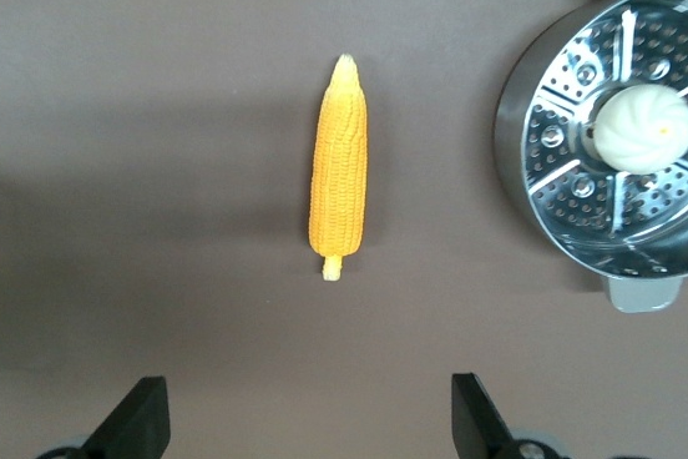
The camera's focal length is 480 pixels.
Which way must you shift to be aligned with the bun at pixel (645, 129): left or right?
right
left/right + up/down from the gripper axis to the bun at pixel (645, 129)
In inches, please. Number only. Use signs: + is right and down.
(10.5, -3.8)
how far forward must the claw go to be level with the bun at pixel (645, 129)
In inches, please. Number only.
9.8
